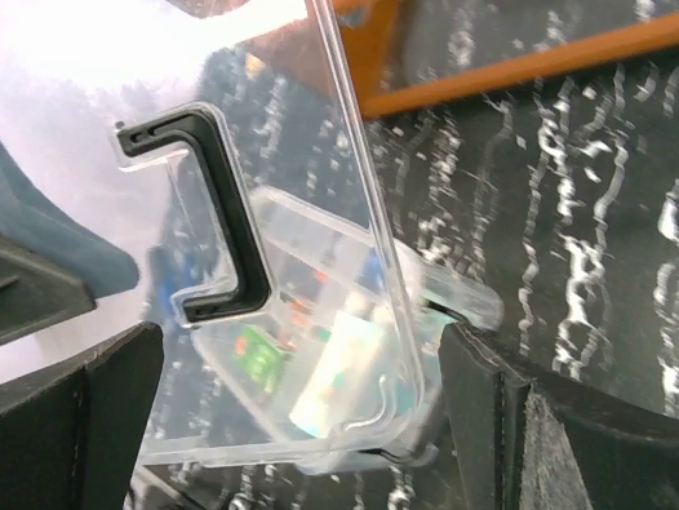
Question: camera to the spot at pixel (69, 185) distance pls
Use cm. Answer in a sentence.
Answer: The range from the camera to the spot at pixel (69, 185) is 19.7 centimetres.

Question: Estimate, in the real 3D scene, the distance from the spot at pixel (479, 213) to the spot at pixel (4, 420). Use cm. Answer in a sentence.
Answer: The vector from the spot at pixel (479, 213) to the spot at pixel (4, 420) has a length of 40.0 centimetres.

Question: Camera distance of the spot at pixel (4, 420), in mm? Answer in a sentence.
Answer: The spot at pixel (4, 420) has a depth from the camera of 73 millimetres.

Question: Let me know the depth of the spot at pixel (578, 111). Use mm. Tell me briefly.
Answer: The spot at pixel (578, 111) sits 393 millimetres from the camera.

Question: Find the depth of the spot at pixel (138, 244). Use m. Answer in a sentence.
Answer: The z-distance from the camera to the spot at pixel (138, 244) is 0.196 metres.

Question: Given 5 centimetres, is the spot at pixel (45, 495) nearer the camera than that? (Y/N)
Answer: N

